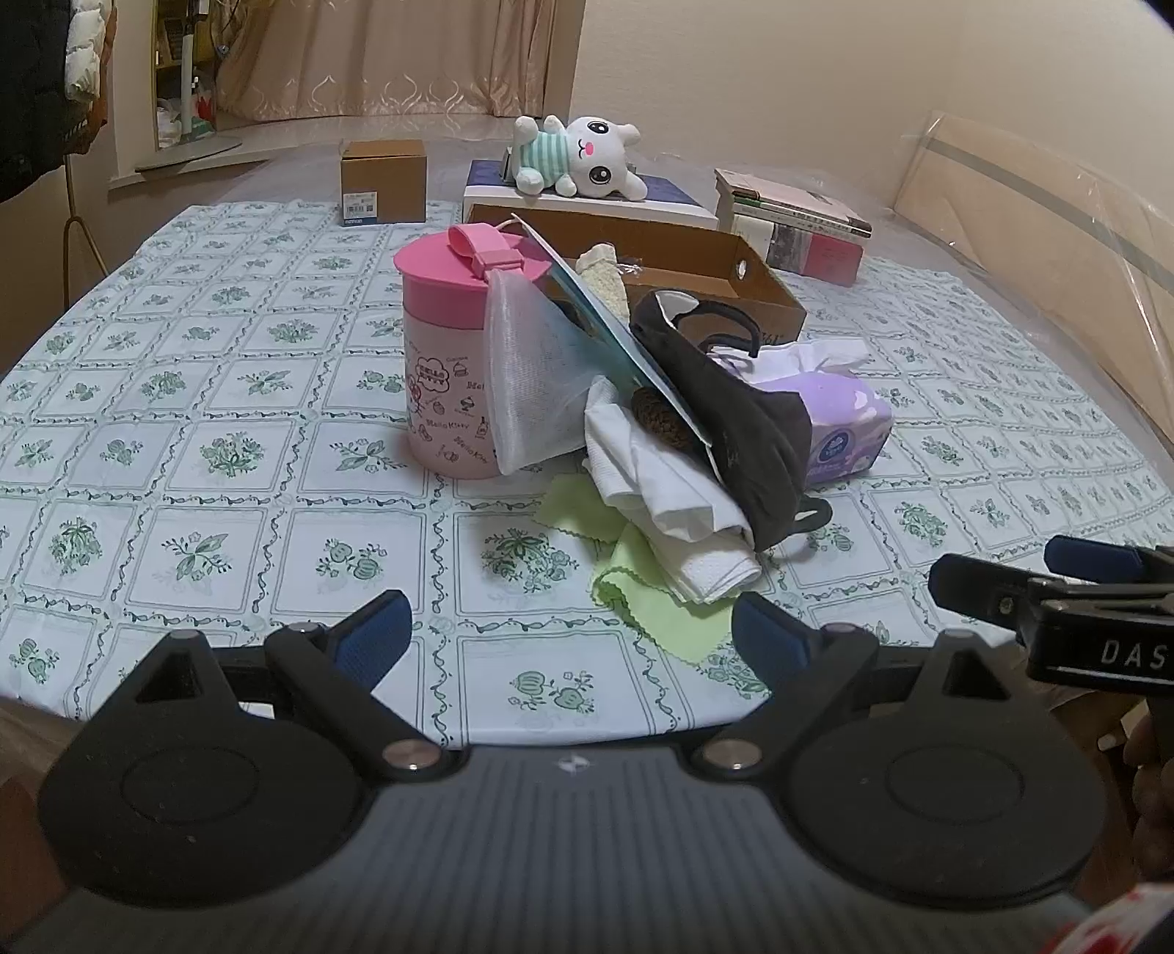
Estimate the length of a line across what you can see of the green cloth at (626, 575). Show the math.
True size ≈ 4.1 cm
Edges: (601, 605), (650, 548)
Size in the image = √((650 − 601)² + (605 − 548)²) = 75 px
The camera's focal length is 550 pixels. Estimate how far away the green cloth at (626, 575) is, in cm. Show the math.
Depth = focal length × true size / size in the image = 550 × 4.1 / 75 = 30.1 cm
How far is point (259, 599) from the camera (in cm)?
25.1
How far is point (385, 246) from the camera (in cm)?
62.5
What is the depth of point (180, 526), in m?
0.272
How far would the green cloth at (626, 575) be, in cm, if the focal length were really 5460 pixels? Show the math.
Depth = focal length × true size / size in the image = 5460 × 4.1 / 75 = 298.5 cm
